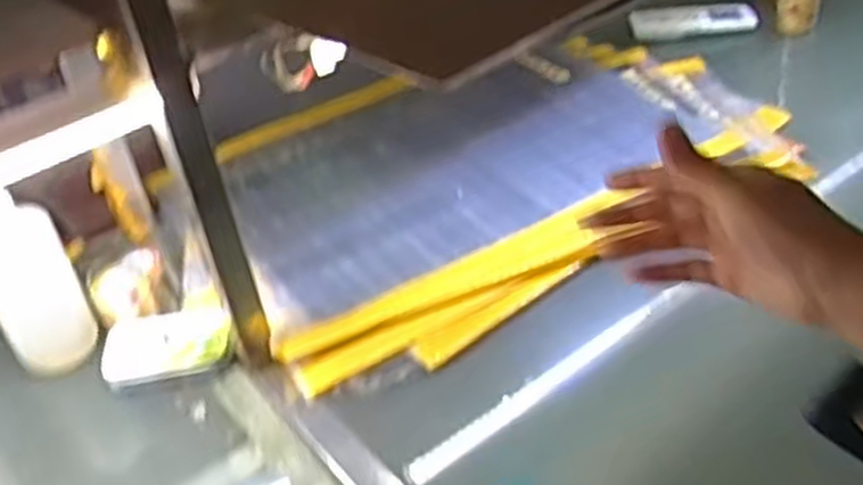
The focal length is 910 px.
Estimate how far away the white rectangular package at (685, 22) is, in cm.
124.1
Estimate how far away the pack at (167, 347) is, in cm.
81.5
